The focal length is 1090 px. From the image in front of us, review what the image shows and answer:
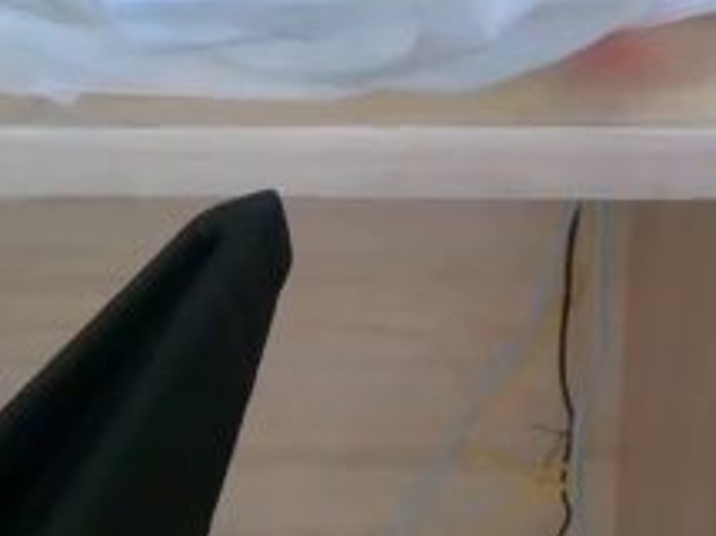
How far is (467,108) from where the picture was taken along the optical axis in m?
0.245

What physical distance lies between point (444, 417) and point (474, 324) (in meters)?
0.106

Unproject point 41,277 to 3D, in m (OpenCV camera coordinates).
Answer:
(-0.224, 0.008, 0.875)

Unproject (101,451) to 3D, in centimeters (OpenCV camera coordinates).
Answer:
(-2.0, 1.5, 9.6)

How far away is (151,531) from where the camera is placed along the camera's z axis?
0.100m

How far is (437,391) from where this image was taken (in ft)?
2.896

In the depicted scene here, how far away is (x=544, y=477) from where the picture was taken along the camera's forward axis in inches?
36.55

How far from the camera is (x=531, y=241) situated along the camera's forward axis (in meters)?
0.776

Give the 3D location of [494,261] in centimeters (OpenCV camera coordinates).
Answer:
(10.0, -0.4, 79.2)

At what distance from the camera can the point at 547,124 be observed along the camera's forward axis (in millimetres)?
240

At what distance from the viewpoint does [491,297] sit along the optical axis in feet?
2.672

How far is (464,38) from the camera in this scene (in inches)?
9.24

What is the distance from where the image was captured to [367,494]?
0.974m
